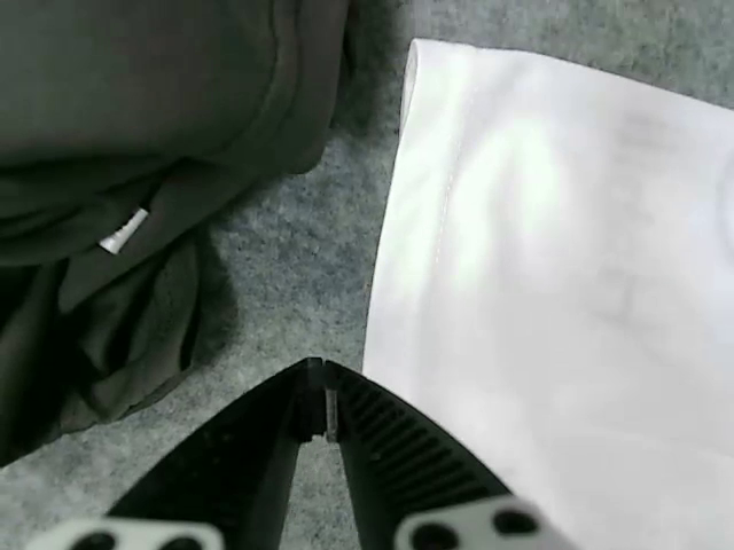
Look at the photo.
the dark shirt located at (137,69) depth estimate (millimetres): 80
pixel (672,169) camera depth (millimetres): 162
farther one between pixel (247,469) and the small white sewn tag located at (119,233): small white sewn tag located at (119,233)
line length the small white sewn tag located at (119,233) to the dark shirt located at (137,69) (millimetres): 63
far object pixel (413,533) vs pixel (718,391): pixel (718,391)
